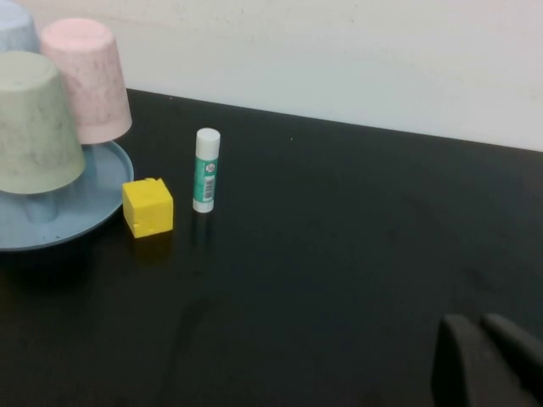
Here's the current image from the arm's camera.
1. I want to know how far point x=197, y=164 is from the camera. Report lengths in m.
0.39 m.
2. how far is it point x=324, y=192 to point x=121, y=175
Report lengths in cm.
17 cm.
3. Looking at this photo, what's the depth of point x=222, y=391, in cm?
30 cm.
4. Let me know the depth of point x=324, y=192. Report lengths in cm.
46 cm.
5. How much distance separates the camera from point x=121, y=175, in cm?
42 cm.
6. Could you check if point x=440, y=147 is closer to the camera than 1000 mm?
Yep.
